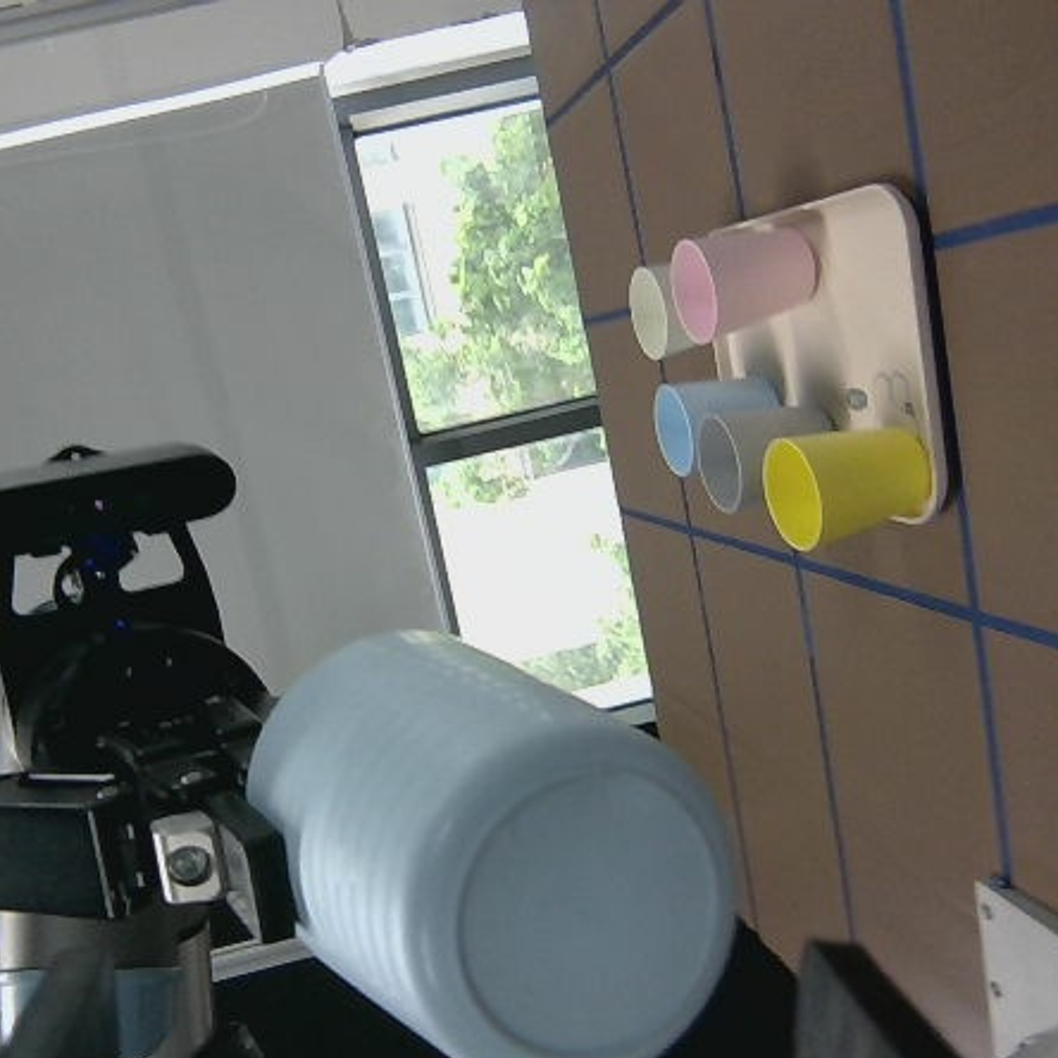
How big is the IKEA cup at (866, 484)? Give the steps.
Real size: about 10.5 cm
Edge pixels: (766, 498), (931, 475)
Size in the image = sqrt((931 - 766)^2 + (498 - 475)^2) = 167 px
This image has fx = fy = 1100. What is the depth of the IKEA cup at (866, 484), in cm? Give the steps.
Depth = focal length * real size / size in the image = 1100 * 10.5 / 167 = 69.2 cm
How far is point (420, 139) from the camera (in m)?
2.193
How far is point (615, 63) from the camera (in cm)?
106.3
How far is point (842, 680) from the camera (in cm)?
91.5
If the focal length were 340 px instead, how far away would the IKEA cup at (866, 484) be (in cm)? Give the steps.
Depth = focal length * real size / size in the image = 340 * 10.5 / 167 = 21.4 cm
